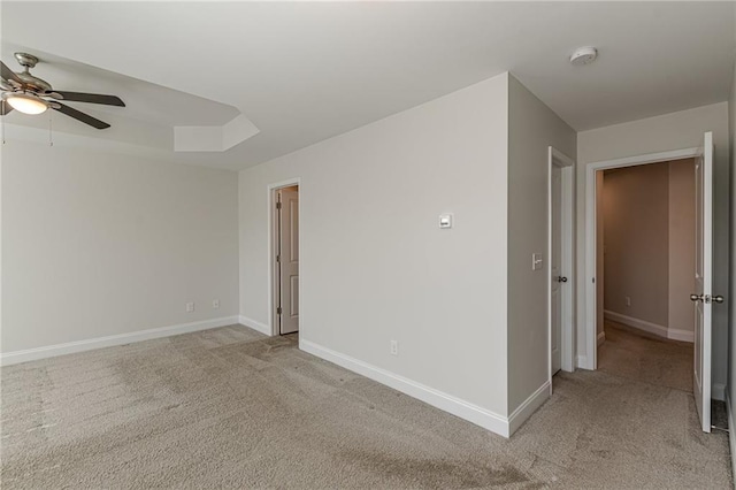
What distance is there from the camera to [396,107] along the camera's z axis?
9.18 ft

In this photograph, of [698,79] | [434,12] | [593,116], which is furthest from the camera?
[593,116]

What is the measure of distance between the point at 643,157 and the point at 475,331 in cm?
232

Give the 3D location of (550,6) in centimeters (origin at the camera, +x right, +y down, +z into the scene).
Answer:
(87, -113, 161)

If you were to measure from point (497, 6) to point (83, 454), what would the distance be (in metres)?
3.42

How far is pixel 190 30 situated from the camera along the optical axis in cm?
178

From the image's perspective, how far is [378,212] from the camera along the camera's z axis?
3.11 meters

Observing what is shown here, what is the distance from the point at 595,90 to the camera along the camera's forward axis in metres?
2.47

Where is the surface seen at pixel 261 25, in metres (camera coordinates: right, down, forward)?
(-0.55, -1.13, 1.75)

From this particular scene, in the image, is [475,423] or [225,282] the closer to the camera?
[475,423]

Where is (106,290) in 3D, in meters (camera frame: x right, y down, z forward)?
(-3.23, 0.56, 4.18)

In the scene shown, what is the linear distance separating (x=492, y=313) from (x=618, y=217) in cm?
435

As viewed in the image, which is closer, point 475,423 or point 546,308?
point 475,423

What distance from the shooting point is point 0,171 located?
3533 millimetres

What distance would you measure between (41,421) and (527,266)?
3.74 meters

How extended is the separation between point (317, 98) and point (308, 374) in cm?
249

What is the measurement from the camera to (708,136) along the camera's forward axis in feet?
7.30

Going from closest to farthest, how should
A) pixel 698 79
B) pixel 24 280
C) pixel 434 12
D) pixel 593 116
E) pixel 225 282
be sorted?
pixel 434 12 < pixel 698 79 < pixel 593 116 < pixel 24 280 < pixel 225 282

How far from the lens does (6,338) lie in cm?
358

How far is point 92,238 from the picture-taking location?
13.4ft

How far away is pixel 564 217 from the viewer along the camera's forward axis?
337cm

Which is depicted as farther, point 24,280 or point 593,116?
point 24,280

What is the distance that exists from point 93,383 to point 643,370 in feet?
17.1
